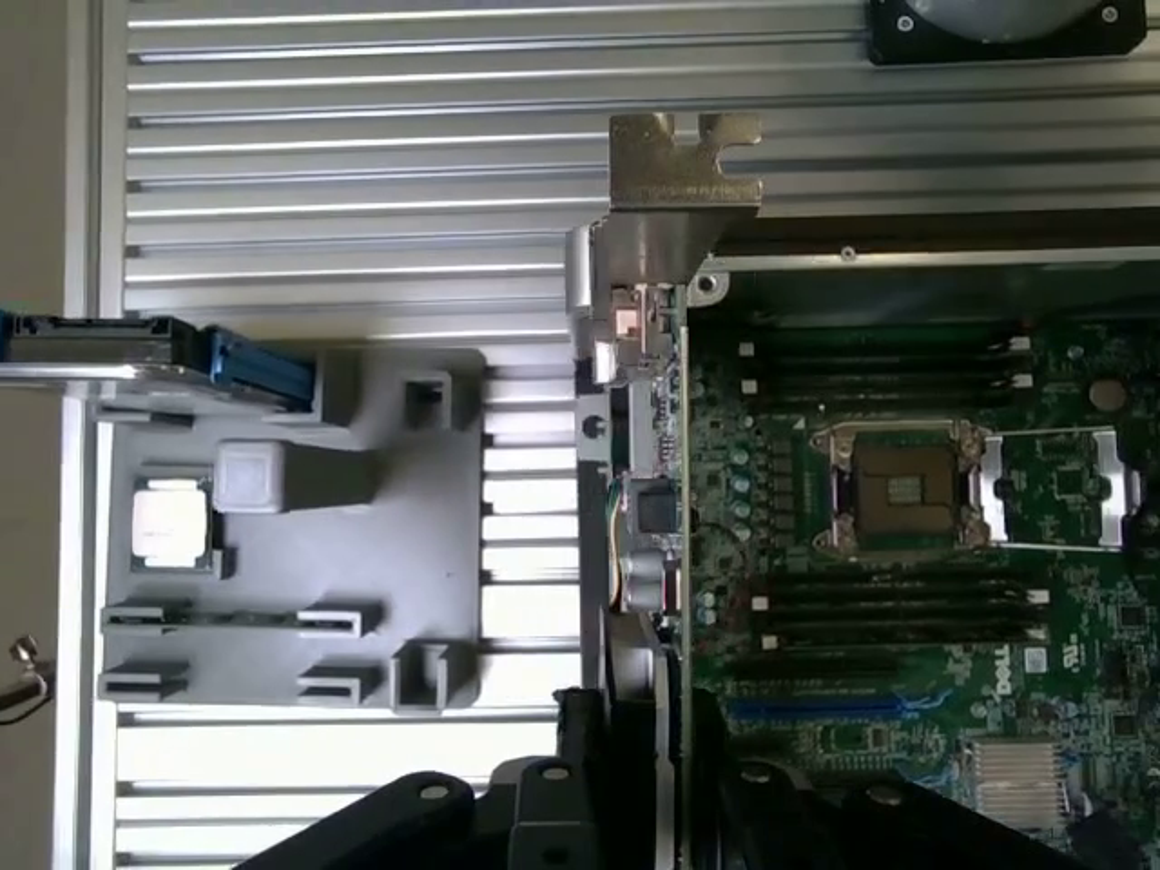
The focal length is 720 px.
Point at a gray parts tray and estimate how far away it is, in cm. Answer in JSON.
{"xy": [348, 602], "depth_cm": 41.3}
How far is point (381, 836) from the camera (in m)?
0.088
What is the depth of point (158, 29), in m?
0.445
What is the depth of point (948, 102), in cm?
42.7
